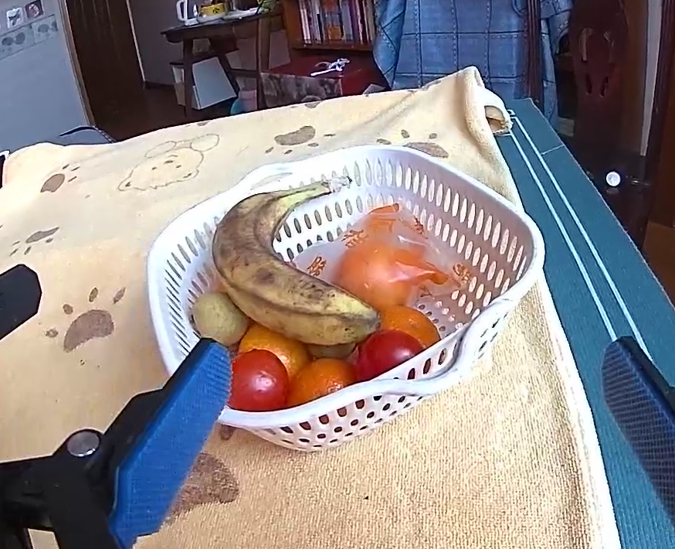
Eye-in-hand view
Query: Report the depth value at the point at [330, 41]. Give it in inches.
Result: roughly 76.1 in
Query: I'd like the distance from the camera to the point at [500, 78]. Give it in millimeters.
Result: roughly 1146 mm
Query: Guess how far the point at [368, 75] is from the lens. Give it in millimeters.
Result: roughly 1548 mm
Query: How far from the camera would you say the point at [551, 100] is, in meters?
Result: roughly 1.098 m
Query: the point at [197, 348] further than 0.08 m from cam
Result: yes
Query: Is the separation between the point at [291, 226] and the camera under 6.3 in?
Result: no
